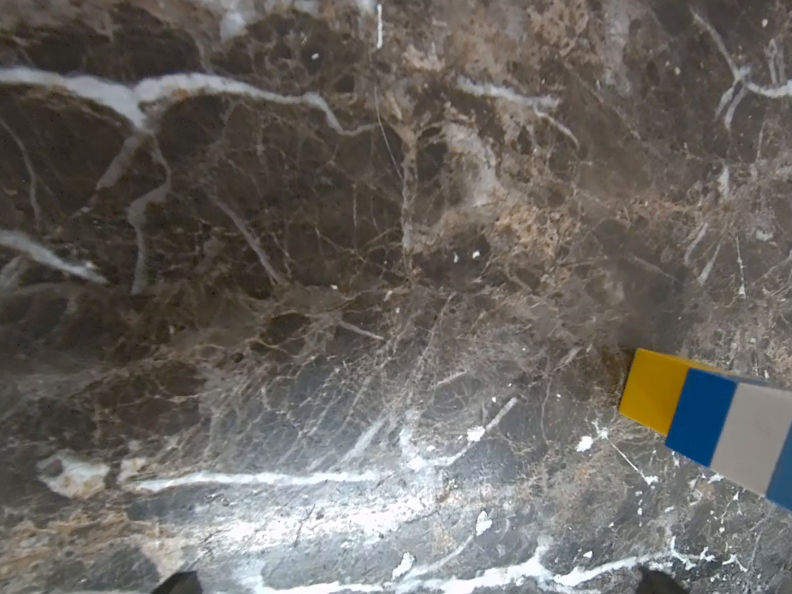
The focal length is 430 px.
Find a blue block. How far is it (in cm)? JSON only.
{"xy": [708, 390], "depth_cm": 16.6}
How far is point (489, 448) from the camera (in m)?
0.189
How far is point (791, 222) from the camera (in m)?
0.255
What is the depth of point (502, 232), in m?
0.176
